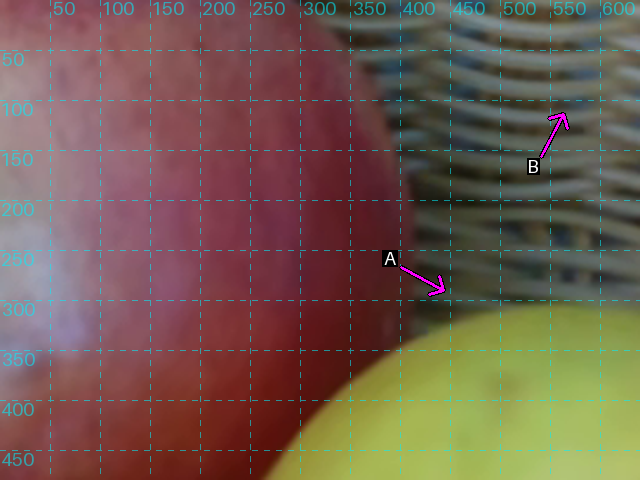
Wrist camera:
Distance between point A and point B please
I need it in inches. 1.2 inches
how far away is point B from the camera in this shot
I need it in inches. 7.3 inches
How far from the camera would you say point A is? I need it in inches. 7.7 inches
